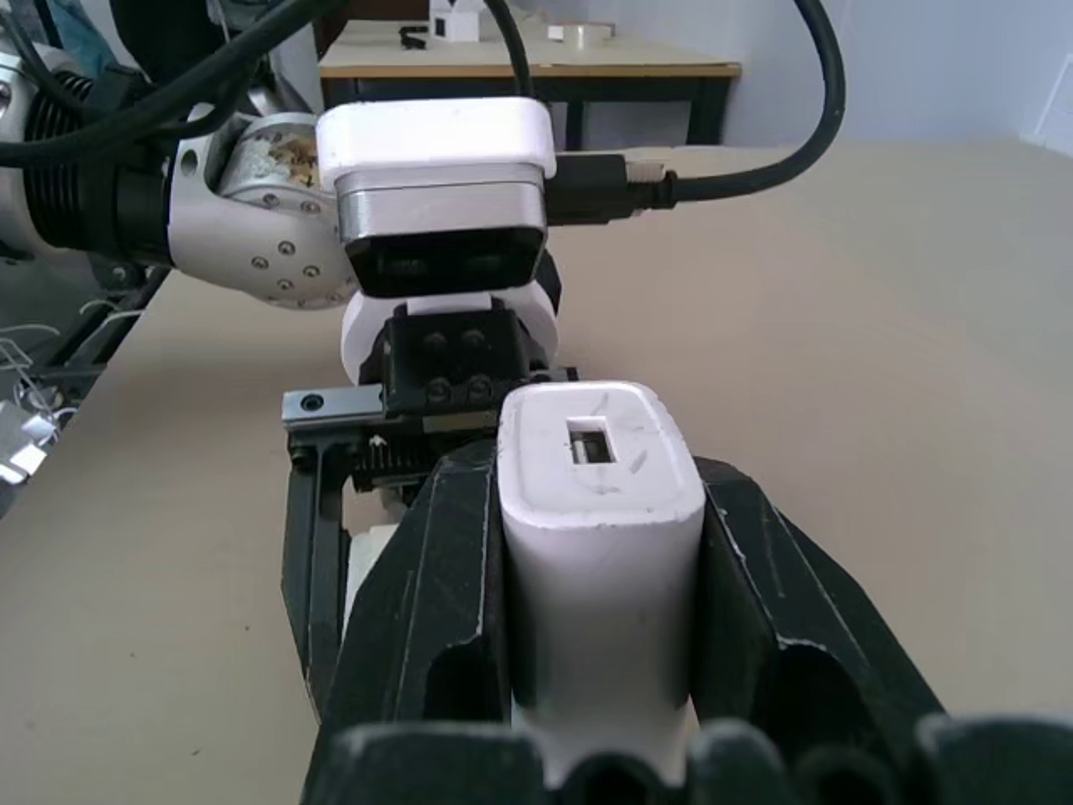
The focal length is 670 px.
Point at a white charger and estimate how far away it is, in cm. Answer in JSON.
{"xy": [601, 490], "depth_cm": 7.2}
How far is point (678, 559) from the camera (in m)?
0.07
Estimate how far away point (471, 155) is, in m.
0.13
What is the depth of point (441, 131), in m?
0.13
